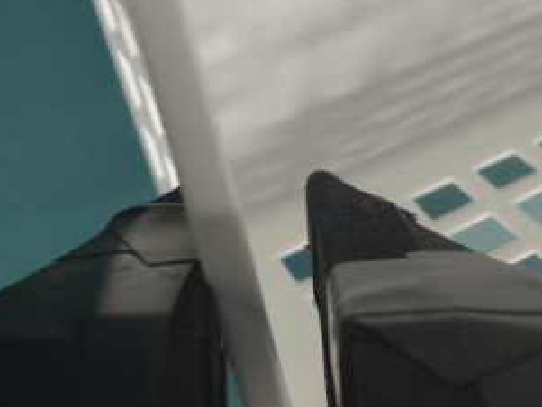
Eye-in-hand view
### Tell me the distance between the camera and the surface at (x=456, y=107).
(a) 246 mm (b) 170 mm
(a) 246 mm

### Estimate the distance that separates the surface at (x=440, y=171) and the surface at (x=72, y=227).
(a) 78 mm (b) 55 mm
(a) 78 mm

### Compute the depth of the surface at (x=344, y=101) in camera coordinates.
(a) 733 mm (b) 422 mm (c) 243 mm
(c) 243 mm

